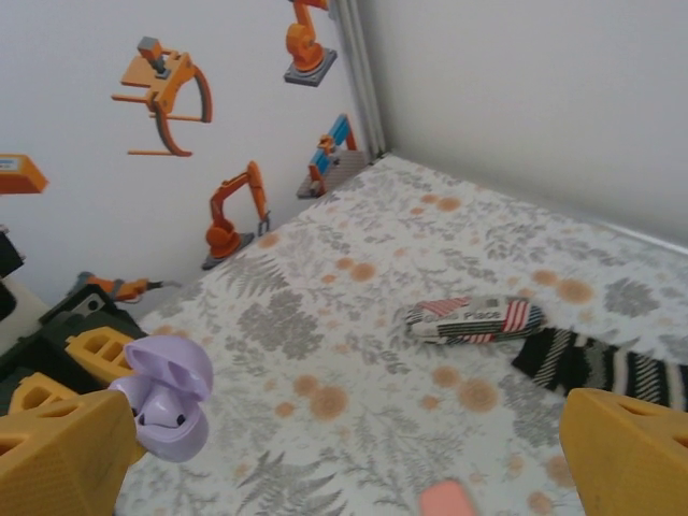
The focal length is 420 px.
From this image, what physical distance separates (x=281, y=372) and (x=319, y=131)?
52.4 centimetres

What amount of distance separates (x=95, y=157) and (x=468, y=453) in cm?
65.6

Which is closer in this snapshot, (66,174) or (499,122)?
(66,174)

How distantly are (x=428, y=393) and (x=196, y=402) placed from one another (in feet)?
1.181

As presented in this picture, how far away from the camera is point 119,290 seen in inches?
29.60

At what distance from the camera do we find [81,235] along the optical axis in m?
0.677

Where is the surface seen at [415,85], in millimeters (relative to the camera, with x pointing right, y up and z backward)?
(139, 338, -832)

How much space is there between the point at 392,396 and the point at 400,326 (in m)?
0.103

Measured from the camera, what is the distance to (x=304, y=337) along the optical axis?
596 mm

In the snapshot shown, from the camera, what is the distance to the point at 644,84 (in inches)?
20.32

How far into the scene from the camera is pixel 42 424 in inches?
2.94

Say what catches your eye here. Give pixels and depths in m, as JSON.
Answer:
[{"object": "case", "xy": [168, 414], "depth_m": 0.167}]

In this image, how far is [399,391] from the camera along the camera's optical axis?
0.498m

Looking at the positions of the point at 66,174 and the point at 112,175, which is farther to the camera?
the point at 112,175

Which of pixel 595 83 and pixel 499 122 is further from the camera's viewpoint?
pixel 499 122

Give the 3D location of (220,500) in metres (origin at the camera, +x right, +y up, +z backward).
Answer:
(-0.134, -0.263, -0.454)

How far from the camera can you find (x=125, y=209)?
0.704 meters

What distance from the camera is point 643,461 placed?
70mm
